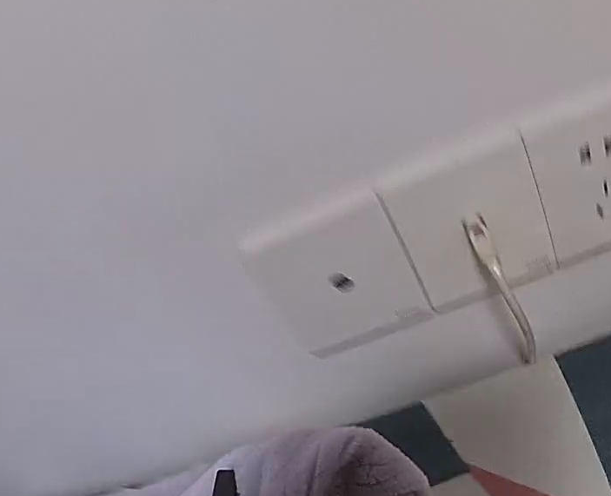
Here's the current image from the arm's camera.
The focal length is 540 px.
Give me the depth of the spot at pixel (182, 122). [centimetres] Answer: 26.5
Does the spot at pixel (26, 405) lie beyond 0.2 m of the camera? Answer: Yes.
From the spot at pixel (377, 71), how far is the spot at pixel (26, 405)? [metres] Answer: 0.365
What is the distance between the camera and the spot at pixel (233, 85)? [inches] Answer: 10.1
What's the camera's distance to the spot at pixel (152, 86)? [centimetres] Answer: 25.4
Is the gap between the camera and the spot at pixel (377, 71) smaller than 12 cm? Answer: No.
